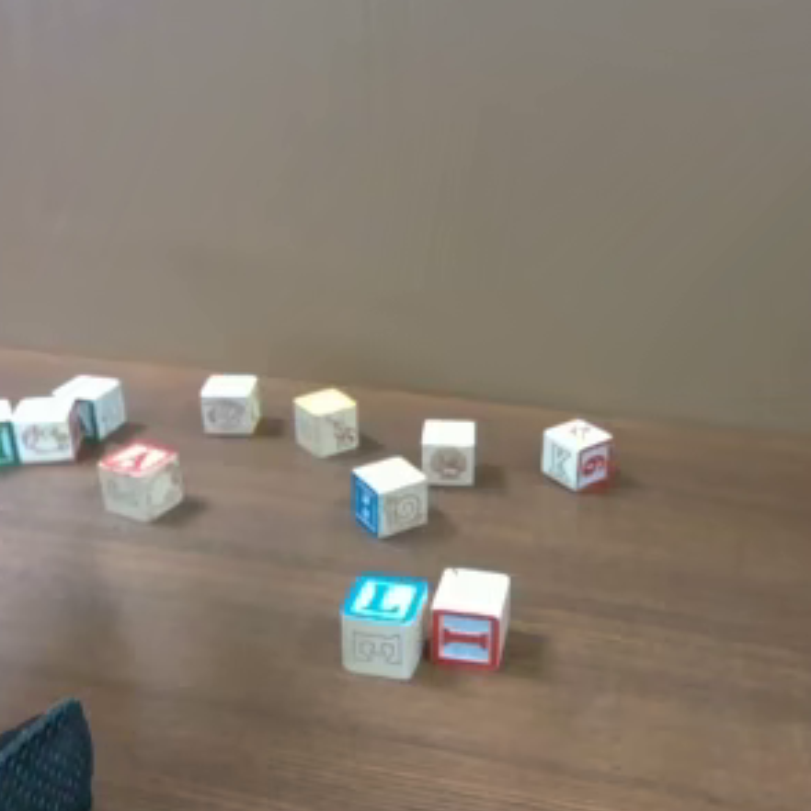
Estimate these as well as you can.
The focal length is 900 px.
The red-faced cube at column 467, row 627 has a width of 1.3 inches.
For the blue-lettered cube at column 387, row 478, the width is 1.5 inches.
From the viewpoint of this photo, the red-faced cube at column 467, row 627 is 14.9 inches away.
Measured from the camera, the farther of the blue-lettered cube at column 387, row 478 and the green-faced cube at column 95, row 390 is the green-faced cube.
